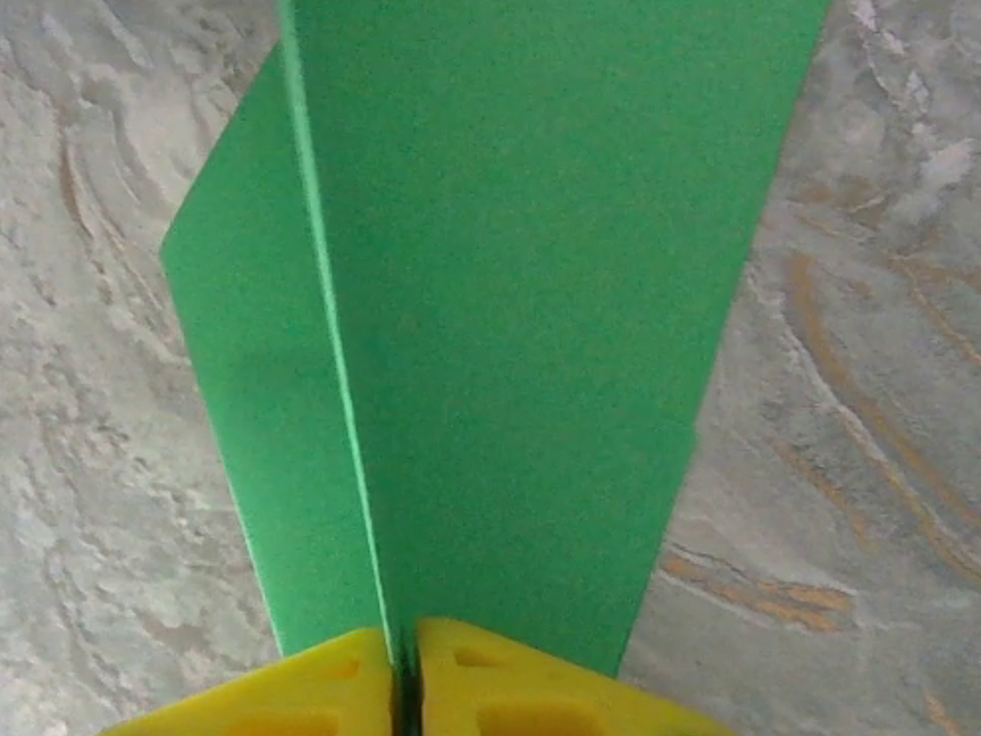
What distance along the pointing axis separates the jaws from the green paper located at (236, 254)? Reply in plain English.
Estimated 5.8 cm.

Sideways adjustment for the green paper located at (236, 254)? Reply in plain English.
From here, 2.9 cm left.

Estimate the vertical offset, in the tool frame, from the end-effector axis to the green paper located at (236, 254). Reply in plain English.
Jog 3.3 cm up.

